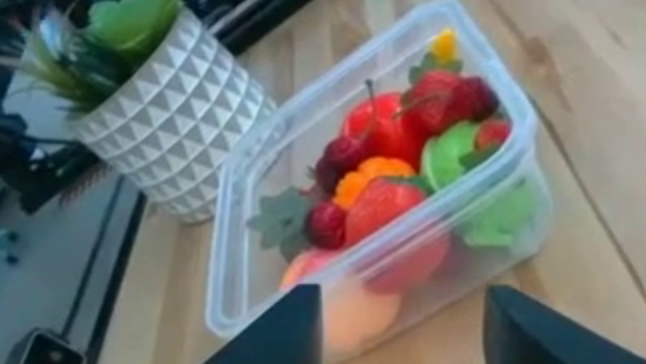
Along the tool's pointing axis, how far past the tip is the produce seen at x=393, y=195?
I'd say 0.16 meters.
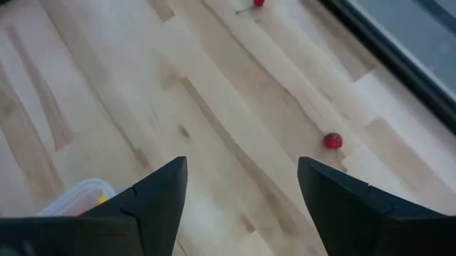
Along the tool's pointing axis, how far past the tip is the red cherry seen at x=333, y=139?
I'd say 0.17 meters.
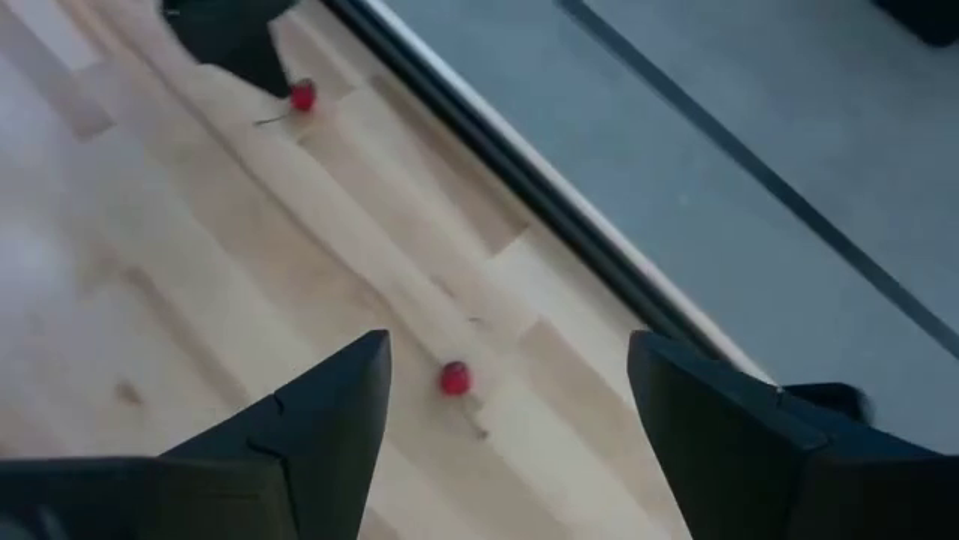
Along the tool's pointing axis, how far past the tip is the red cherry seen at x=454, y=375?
I'd say 0.17 meters.
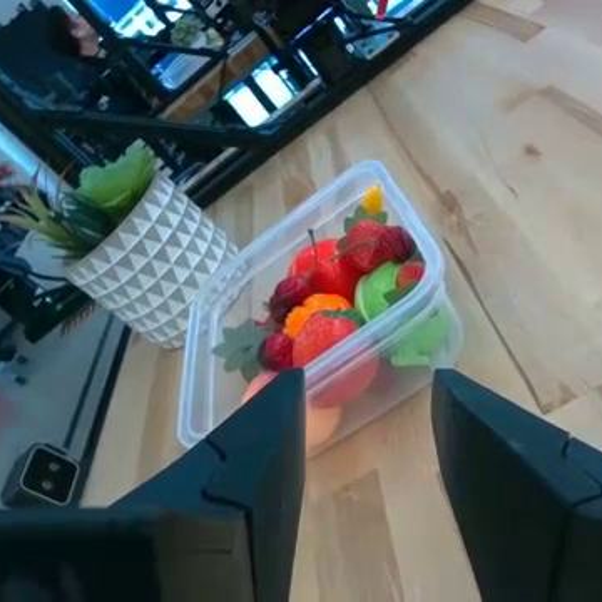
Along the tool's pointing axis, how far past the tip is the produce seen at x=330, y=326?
I'd say 0.16 meters.
